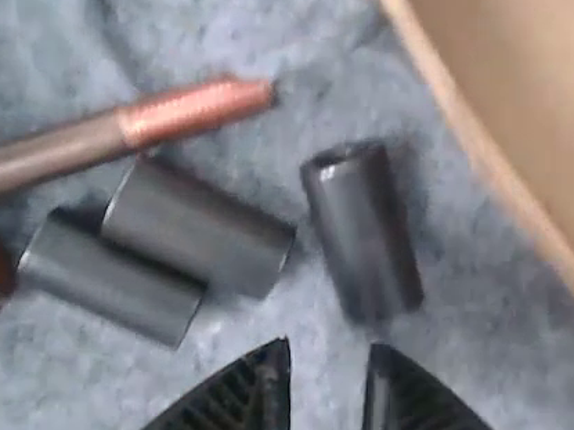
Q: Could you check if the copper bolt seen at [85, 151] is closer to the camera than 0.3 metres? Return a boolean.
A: true
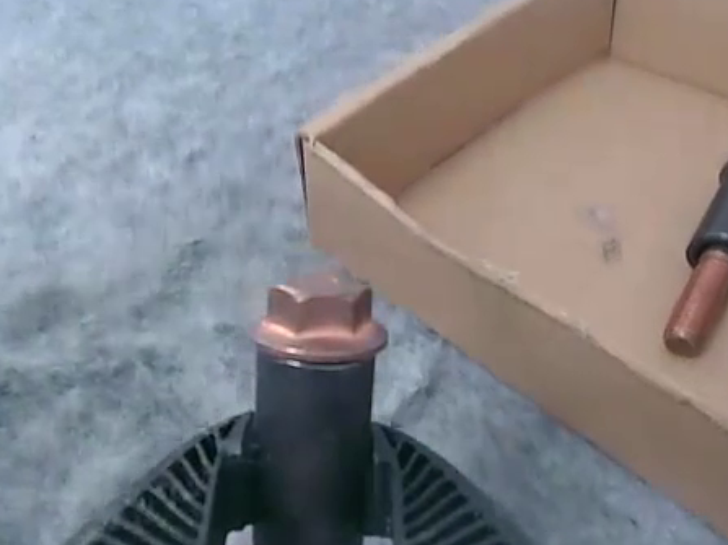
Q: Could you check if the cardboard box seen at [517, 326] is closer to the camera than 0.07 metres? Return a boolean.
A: false
